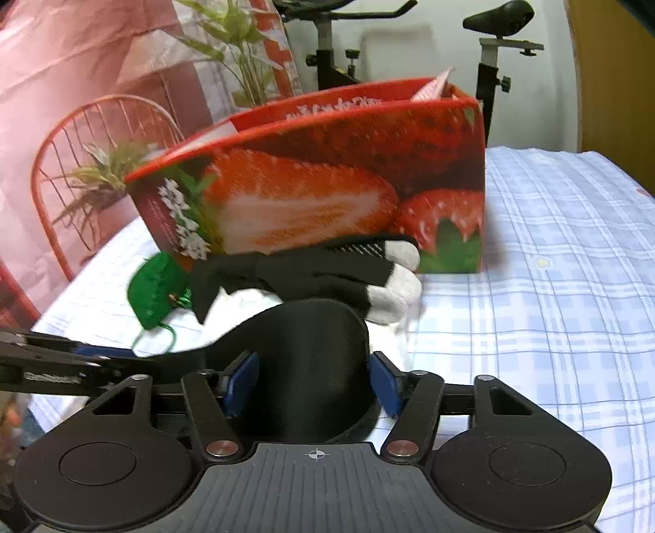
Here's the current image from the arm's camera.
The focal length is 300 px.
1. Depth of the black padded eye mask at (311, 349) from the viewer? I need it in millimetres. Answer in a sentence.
The black padded eye mask at (311, 349) has a depth from the camera of 136 millimetres.
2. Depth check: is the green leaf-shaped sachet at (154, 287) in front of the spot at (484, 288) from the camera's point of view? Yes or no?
no
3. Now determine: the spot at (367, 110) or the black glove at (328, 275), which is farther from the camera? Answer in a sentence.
For the spot at (367, 110) versus the black glove at (328, 275), the deeper object is the black glove at (328, 275).
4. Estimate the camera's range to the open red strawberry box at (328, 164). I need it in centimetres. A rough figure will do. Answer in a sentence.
Seen from the camera, the open red strawberry box at (328, 164) lies at a depth of 19 centimetres.
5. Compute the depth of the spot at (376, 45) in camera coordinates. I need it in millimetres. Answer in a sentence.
Along the camera's viewing axis, the spot at (376, 45) is 969 millimetres out.
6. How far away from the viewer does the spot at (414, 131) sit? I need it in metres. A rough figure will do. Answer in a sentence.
The z-distance from the camera to the spot at (414, 131) is 0.16 metres.
